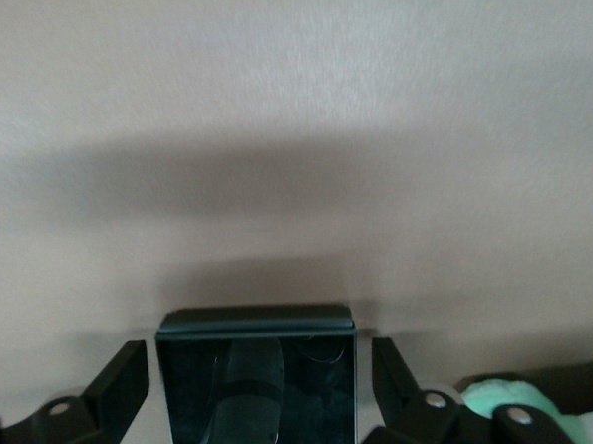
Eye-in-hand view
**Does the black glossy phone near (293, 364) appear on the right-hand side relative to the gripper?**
Yes

